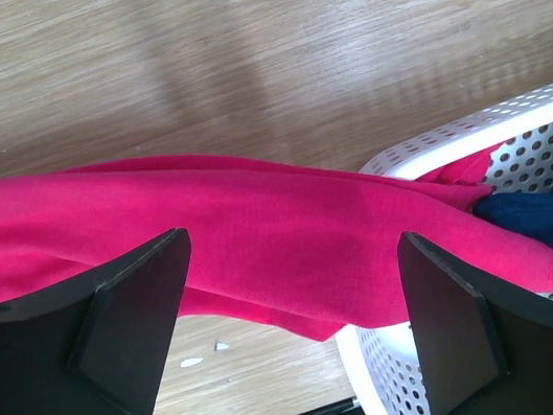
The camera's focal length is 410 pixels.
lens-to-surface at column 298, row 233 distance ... 0.188 m
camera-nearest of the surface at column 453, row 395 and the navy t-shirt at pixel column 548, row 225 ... the surface at column 453, row 395
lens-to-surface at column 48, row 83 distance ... 0.242 m
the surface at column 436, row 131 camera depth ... 0.250 m
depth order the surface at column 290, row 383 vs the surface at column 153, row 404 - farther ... the surface at column 290, row 383
